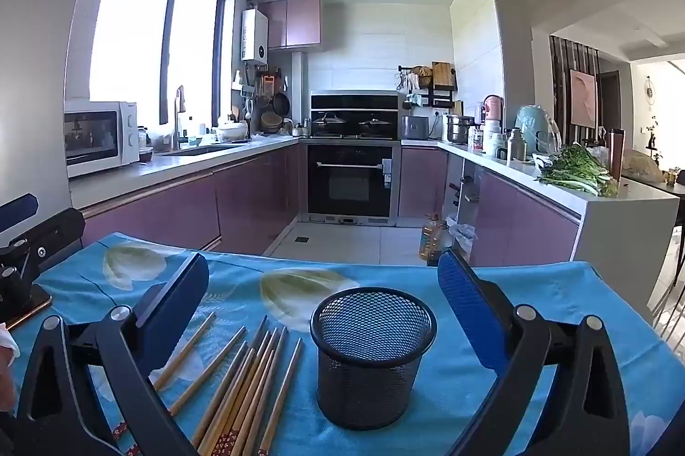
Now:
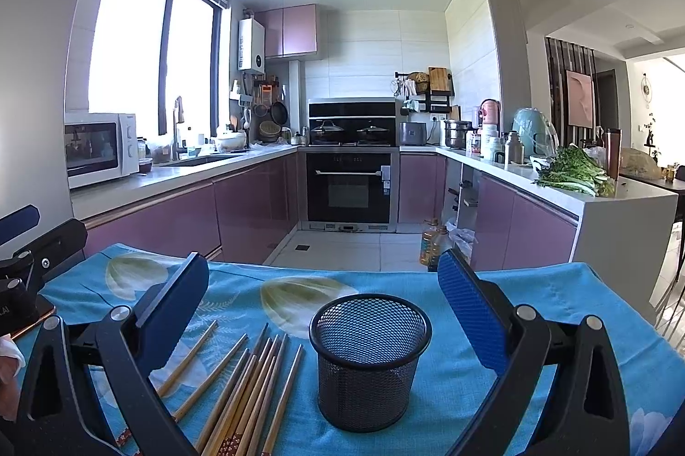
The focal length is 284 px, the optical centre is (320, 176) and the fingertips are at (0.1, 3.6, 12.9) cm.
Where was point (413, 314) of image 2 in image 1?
[417, 309]
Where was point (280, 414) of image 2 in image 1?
[278, 411]
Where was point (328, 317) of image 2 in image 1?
[330, 311]
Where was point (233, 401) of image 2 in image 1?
[230, 396]
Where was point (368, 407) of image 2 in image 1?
[370, 405]
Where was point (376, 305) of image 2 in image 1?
[379, 299]
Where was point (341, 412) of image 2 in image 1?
[341, 409]
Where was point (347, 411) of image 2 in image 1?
[348, 409]
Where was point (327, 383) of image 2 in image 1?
[328, 379]
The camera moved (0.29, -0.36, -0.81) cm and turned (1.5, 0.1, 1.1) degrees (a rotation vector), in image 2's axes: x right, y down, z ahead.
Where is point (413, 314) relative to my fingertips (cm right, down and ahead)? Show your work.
Match in image 1: (417, 309)
Lens distortion: too large to triangulate
Depth by eye ≈ 19.8 cm
Right of the camera ≈ 7.4 cm
Down from the camera ≈ 10.9 cm
Offset = (right, down, depth) - fingertips = (7.4, 10.9, 19.8) - (0.1, 3.6, 12.9) = (7.3, 7.3, 6.9) cm
Would closing now pinch that exact spot? no
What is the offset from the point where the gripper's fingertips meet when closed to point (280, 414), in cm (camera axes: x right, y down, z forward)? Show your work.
Match in image 1: (278, 411)
Lens distortion: too large to triangulate
Depth by eye ≈ 17.9 cm
Right of the camera ≈ -3.5 cm
Down from the camera ≈ 20.6 cm
Offset = (right, down, depth) - fingertips = (-3.5, 20.6, 17.9) - (0.1, 3.6, 12.9) = (-3.6, 17.0, 5.0) cm
Would closing now pinch that exact spot? no
